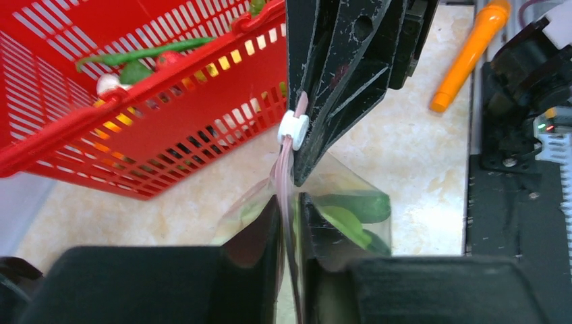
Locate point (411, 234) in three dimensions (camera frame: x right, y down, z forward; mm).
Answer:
(170, 102, 408)

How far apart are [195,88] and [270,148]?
0.19 metres

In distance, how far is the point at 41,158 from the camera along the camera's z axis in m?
0.29

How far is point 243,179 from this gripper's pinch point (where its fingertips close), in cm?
34.8

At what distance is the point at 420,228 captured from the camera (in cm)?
41.0

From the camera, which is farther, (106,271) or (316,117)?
(316,117)

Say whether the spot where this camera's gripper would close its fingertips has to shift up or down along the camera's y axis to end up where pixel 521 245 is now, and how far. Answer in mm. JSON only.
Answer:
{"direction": "down", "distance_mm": 89}

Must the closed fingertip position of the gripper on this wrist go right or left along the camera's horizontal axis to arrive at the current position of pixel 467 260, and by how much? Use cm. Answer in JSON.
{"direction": "right", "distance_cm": 2.0}

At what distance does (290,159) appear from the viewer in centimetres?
14.1

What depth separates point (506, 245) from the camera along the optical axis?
379mm

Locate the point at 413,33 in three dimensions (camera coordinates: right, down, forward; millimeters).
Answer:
(59, -62, 139)

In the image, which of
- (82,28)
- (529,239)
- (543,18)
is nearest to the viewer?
(543,18)

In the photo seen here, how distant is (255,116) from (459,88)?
33.2 cm

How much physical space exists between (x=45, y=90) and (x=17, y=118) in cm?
10.6

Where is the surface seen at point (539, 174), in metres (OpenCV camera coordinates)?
(0.346, 0.017, 0.401)

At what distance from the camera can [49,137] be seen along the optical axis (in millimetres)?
276

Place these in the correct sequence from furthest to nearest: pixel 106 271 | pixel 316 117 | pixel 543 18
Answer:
pixel 543 18 > pixel 316 117 > pixel 106 271

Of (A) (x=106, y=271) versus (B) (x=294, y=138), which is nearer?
(A) (x=106, y=271)

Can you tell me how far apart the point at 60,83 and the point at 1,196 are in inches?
9.17

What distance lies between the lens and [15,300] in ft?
1.02

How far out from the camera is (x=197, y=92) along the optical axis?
34.4cm

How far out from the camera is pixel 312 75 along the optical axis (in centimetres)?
13.2

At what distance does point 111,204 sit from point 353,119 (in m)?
0.50

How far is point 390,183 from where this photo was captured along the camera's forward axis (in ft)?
1.45

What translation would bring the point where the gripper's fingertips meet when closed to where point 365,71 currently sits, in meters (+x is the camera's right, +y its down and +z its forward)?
(0.039, -0.066, 0.002)

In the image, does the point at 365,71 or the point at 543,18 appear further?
the point at 543,18

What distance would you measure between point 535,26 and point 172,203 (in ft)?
1.81
